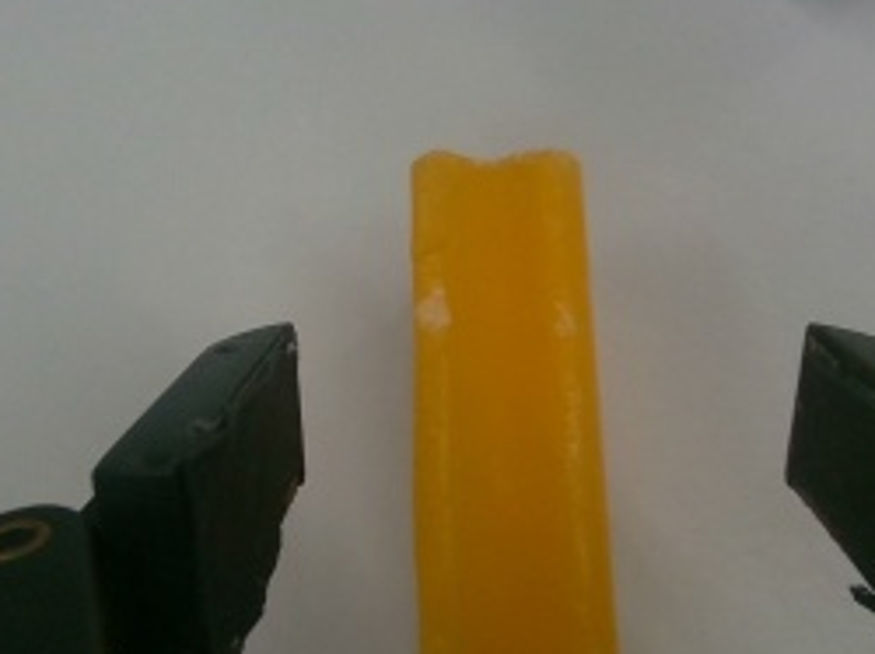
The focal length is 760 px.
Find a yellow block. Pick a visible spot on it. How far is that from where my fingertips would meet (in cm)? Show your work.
Where the fingertips would meet: pixel (542, 376), depth ≈ 11.2 cm
Yellow block: pixel (505, 477), depth ≈ 11.1 cm
Ahead = object depth - fingertip depth = 11.1 - 11.2 = -0.1 cm
Right of the fingertips ≈ -0.5 cm
Down from the fingertips ≈ 1.5 cm
Straight-line distance = √(ahead² + right² + down²) = √((-0.1)² + (-0.5)² + 1.5²) = 1.6 cm
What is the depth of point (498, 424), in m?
0.11
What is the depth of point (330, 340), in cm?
18.9
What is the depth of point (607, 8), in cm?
20.9
